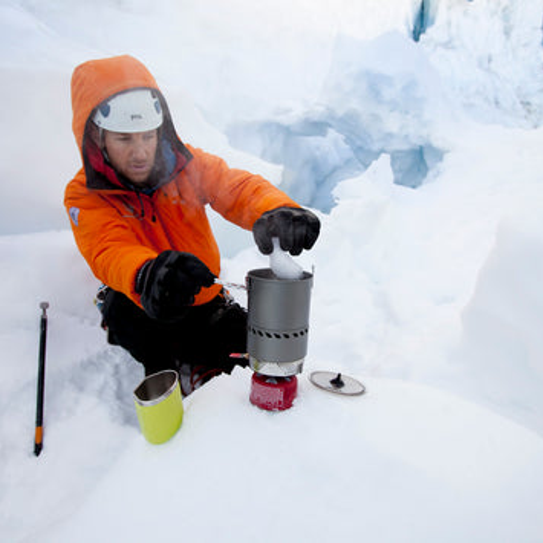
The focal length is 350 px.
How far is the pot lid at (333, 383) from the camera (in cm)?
89.3
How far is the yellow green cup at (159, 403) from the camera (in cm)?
73.2
